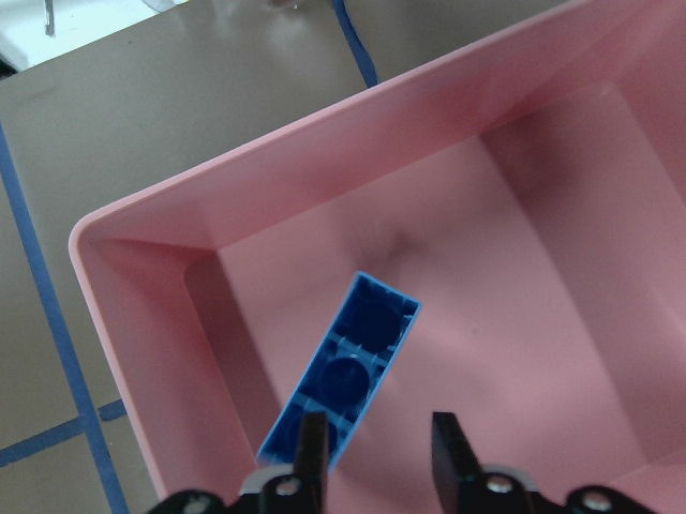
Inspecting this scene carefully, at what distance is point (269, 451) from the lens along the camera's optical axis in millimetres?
265

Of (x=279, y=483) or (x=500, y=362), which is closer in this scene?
(x=279, y=483)

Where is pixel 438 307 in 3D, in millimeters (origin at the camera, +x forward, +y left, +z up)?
(305, -57, -30)

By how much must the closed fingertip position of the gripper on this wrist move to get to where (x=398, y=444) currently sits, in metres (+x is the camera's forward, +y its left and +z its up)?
(0.136, -0.019, -0.053)

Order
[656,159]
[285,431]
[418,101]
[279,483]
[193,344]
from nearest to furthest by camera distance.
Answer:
[279,483]
[418,101]
[285,431]
[193,344]
[656,159]

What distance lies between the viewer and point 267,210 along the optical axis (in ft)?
0.949

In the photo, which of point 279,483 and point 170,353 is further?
point 170,353

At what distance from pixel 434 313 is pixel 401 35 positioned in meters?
0.185

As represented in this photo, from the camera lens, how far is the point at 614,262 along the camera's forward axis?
0.996 feet

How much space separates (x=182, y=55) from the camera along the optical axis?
1.110ft

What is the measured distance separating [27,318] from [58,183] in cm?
9.0

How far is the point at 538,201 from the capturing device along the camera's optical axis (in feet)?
1.021

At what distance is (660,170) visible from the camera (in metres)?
0.310

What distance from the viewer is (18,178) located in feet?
1.092

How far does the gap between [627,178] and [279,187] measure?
21.7 centimetres

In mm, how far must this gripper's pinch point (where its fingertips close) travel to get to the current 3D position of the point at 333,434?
108

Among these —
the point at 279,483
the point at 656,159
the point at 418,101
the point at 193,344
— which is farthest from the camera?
the point at 656,159

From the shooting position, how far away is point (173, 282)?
0.980ft

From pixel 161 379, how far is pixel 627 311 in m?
0.266

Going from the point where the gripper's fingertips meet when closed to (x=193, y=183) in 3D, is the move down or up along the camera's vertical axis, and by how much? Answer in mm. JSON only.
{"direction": "up", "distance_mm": 91}

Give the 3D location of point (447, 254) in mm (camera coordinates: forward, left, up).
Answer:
(309, -63, 3)

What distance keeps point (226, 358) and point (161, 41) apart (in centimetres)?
22.0

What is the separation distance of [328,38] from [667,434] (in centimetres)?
32.4

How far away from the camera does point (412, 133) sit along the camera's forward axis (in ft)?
0.902

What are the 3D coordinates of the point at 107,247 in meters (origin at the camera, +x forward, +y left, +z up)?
(0.233, 0.112, 0.005)

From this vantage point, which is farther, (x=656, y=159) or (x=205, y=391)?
(x=656, y=159)

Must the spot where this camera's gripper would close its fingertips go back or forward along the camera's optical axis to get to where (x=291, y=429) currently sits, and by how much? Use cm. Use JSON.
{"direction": "forward", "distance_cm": 10.7}
